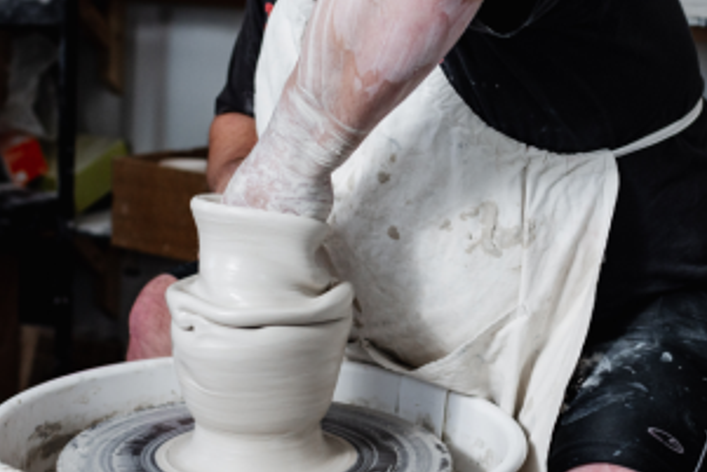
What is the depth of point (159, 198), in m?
2.750
